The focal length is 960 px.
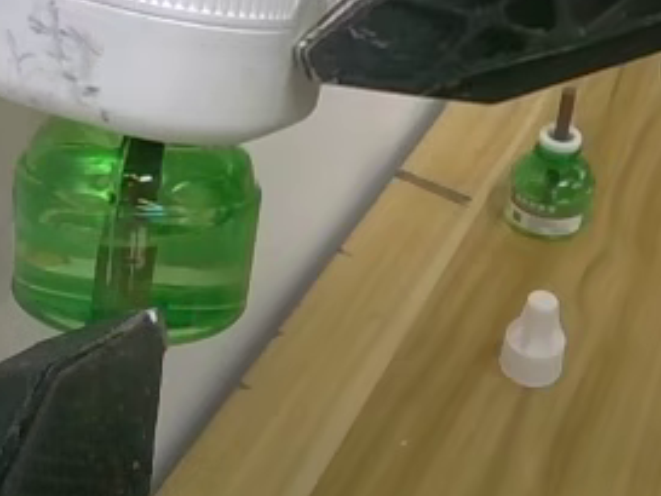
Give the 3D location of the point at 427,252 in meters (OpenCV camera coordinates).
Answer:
(0.050, 0.003, 0.491)

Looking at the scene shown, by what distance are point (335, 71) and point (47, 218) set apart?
0.051m

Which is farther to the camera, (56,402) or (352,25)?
(352,25)

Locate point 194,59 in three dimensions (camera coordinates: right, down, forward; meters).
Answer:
(-0.019, -0.026, 0.136)

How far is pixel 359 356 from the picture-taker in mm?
438

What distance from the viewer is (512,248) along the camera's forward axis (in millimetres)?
496

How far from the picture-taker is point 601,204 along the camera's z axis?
522 mm

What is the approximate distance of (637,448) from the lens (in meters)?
0.404

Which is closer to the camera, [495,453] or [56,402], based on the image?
[56,402]

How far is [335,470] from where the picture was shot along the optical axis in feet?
1.288

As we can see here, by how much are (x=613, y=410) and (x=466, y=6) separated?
1.048 feet

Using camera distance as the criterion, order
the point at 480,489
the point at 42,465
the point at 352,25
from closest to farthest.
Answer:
the point at 42,465
the point at 352,25
the point at 480,489

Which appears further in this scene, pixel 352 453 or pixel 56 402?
pixel 352 453

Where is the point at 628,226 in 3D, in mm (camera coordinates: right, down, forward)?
(162, -11, 511)

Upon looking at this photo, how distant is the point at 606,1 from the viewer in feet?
0.474

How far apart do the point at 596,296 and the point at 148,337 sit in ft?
1.317

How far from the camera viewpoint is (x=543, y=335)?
1.375ft

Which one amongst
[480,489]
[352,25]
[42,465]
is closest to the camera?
[42,465]

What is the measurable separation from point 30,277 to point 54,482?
8.7cm

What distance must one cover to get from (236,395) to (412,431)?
0.078 m

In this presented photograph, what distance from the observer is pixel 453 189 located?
528 mm

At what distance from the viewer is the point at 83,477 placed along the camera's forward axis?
81mm

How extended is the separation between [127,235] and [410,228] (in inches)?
14.14
